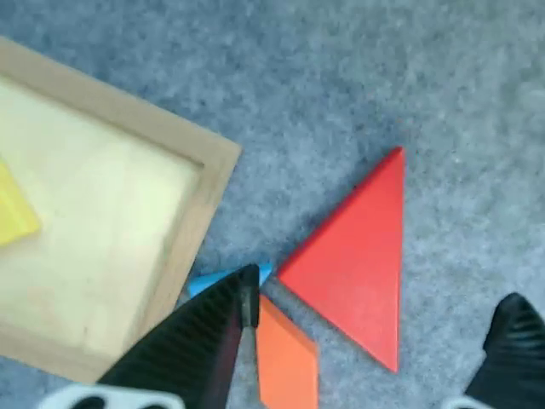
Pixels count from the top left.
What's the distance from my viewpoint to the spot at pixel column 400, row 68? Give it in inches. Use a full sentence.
Relative to the camera, the spot at pixel column 400, row 68 sits at a depth of 5.3 in.

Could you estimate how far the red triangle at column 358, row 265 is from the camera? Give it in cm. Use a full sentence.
Relative to the camera, the red triangle at column 358, row 265 sits at a depth of 14.6 cm.

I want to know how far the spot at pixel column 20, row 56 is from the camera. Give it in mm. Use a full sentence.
Measured from the camera, the spot at pixel column 20, row 56 is 126 mm away.

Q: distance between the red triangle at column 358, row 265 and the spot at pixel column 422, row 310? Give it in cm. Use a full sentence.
distance from the red triangle at column 358, row 265 to the spot at pixel column 422, row 310 is roughly 4.0 cm

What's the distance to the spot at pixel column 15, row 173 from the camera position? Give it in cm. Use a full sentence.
From the viewpoint of this photo, the spot at pixel column 15, row 173 is 14.3 cm away.

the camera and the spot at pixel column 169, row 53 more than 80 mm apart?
Yes.

